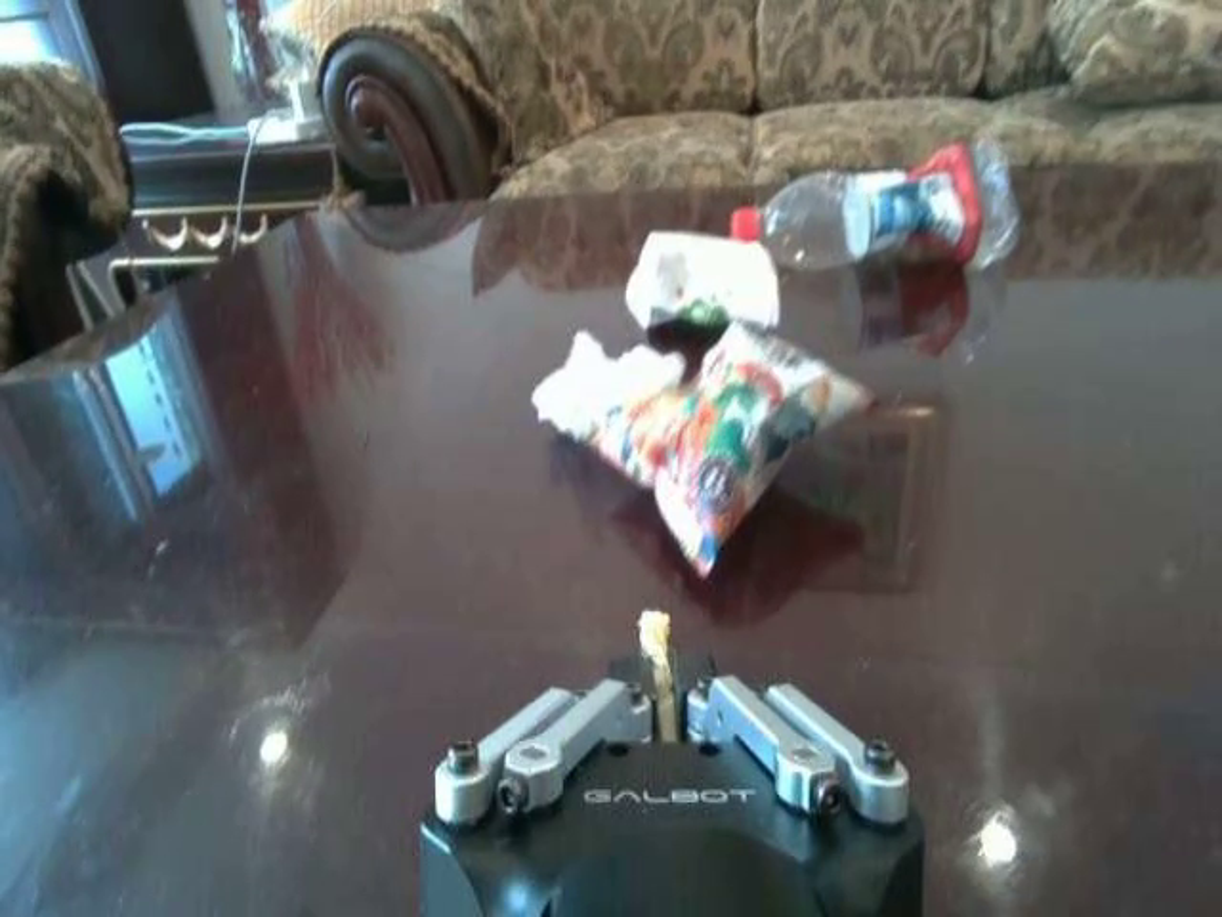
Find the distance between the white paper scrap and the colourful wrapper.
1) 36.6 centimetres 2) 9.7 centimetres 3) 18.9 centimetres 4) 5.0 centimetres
3)
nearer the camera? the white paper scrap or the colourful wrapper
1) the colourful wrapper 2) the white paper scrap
1)
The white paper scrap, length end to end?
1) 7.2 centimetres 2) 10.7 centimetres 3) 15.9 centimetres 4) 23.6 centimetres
2)
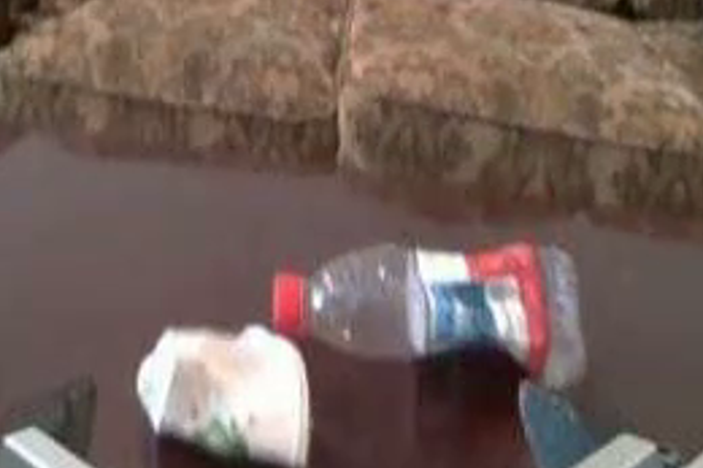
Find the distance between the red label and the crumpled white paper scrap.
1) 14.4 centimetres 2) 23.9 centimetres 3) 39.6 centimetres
2)
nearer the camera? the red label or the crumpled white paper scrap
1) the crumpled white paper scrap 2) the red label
1)
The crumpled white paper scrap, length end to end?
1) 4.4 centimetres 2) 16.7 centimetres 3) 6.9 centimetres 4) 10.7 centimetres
4)
